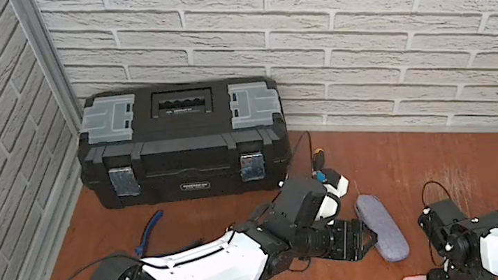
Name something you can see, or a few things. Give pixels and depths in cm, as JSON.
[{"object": "black plastic toolbox", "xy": [158, 146], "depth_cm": 97.2}]
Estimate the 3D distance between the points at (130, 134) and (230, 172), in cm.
20.6
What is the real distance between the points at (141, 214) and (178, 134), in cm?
20.5
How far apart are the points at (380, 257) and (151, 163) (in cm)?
48.1
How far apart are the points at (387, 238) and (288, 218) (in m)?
0.347
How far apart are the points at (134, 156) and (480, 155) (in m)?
0.775
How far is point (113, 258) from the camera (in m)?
0.511
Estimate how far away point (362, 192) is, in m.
1.111
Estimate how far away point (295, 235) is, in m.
0.736
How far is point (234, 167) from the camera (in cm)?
100.8
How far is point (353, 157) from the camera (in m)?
1.182
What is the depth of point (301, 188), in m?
0.711
